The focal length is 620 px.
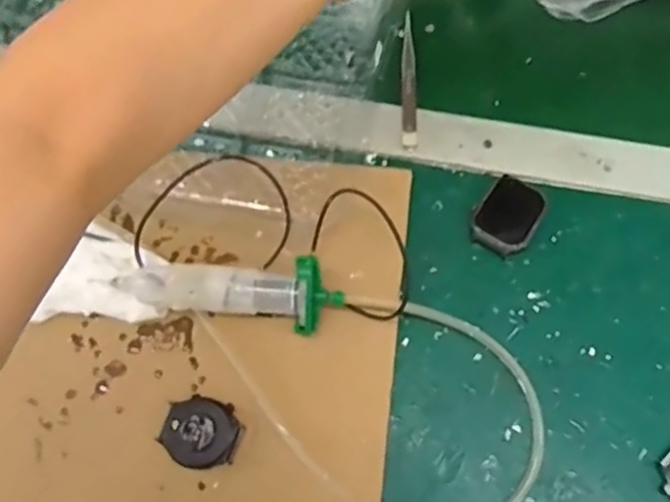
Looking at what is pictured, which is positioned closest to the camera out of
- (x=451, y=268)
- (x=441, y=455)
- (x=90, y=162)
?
(x=90, y=162)

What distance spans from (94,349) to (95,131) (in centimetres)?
20.9

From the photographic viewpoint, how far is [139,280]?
404 millimetres

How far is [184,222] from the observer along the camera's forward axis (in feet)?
1.483

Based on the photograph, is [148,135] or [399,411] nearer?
[148,135]

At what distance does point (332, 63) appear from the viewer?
0.488 meters

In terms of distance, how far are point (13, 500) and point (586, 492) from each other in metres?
0.368

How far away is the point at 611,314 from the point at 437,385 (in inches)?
4.96

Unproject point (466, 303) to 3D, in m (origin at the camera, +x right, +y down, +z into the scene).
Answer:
(0.089, 0.036, 0.415)

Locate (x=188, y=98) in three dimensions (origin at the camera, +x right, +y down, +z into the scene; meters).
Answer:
(-0.064, -0.066, 0.288)

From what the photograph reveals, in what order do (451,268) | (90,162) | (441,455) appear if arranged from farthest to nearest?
(451,268), (441,455), (90,162)

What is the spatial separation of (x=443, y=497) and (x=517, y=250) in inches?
6.73

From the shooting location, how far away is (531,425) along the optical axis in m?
0.381

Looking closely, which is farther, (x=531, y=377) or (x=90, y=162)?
(x=531, y=377)

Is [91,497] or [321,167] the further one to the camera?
[321,167]

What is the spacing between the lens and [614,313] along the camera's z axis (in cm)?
40.2

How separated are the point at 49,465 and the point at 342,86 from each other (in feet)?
1.075

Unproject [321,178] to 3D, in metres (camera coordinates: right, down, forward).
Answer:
(-0.009, -0.051, 0.451)

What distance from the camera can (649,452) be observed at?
0.368m

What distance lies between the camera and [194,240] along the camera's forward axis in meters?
0.449

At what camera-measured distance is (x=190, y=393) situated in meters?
0.407

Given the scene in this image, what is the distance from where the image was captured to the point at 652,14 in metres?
0.651

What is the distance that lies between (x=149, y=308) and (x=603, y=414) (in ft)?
0.996
